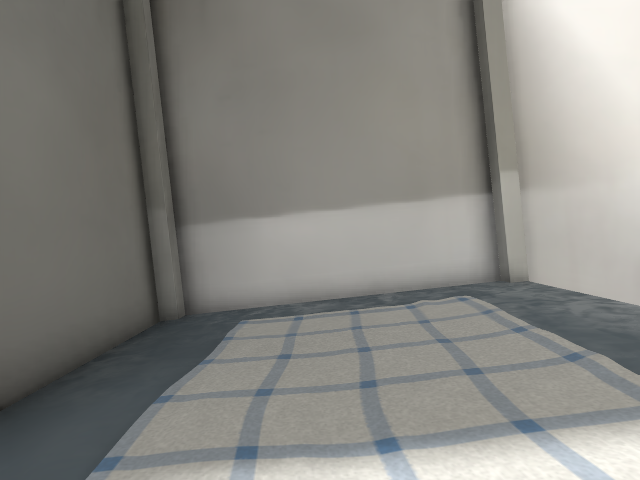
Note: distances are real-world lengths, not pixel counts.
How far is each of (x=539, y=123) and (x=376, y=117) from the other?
26.9 cm

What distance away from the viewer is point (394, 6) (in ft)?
1.962

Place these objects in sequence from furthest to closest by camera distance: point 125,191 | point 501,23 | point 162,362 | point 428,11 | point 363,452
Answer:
1. point 428,11
2. point 501,23
3. point 125,191
4. point 162,362
5. point 363,452

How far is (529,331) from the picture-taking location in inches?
12.33

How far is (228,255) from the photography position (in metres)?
0.601

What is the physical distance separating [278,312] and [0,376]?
309 mm

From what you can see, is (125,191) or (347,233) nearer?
(125,191)

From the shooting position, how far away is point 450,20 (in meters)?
0.599

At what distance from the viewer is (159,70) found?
1.953 ft

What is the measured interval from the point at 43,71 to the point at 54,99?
2.7cm

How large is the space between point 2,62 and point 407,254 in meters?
0.539

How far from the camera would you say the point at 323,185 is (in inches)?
23.67

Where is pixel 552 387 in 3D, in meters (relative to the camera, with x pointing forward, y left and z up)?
(0.212, -0.134, -0.085)

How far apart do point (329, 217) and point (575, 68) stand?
1.552 ft

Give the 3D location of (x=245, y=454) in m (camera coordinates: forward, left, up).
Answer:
(0.179, 0.036, -0.105)

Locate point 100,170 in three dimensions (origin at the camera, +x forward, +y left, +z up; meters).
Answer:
(0.454, 0.272, 0.086)

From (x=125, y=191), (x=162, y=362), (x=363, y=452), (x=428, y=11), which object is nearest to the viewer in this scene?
(x=363, y=452)

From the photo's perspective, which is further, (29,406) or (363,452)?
(29,406)

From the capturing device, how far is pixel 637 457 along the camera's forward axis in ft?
0.482

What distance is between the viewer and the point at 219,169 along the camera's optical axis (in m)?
0.599

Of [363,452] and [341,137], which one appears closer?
[363,452]

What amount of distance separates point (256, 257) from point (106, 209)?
227mm

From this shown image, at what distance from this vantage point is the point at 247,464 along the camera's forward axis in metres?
0.171
